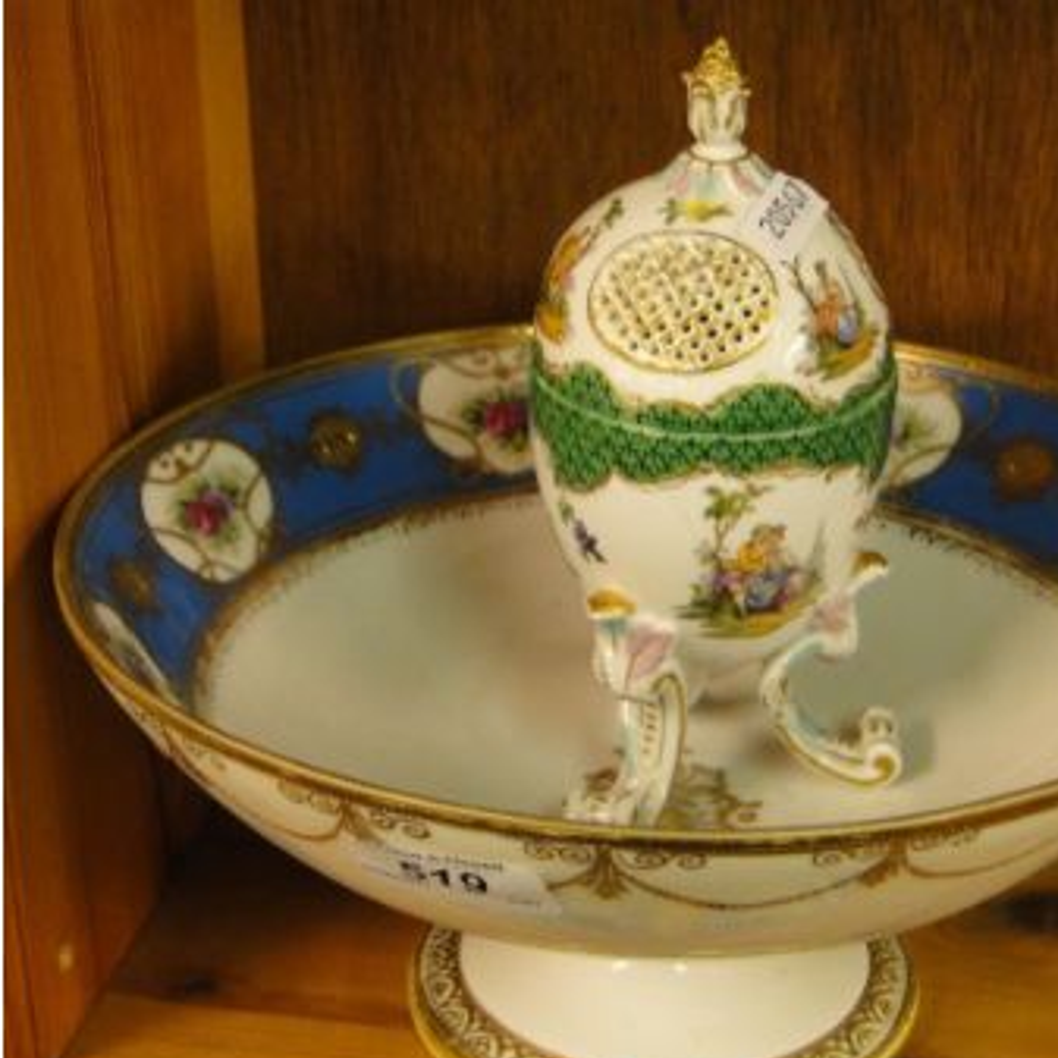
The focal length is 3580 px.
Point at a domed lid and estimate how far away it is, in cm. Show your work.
Position in the image: (714, 274)
Edges: (554, 252), (883, 302)
Span in the image = sqrt((883 - 554)^2 + (302 - 252)^2) = 333 px
Real span: about 7.1 cm
Distance = focal length * real span / span in the image = 3580 * 7.1 / 333 = 76.3 cm
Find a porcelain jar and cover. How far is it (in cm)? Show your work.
Position in the image: (714, 444)
Edges: (651, 820), (707, 54)
Span in the image = sqrt((707 - 651)^2 + (820 - 54)^2) = 768 px
Real span: about 16.5 cm
Distance = focal length * real span / span in the image = 3580 * 16.5 / 768 = 76.9 cm
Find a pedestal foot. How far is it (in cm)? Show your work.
Position in the image: (663, 1031)
Edges: (419, 1025), (902, 1037)
Span in the image = sqrt((902 - 419)^2 + (1037 - 1025)^2) = 483 px
Real span: about 10.9 cm
Distance = focal length * real span / span in the image = 3580 * 10.9 / 483 = 80.8 cm
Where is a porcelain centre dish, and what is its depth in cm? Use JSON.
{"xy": [481, 704], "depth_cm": 85.0}
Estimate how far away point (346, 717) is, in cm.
82.9
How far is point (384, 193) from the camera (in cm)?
90.6
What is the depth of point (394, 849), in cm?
71.5
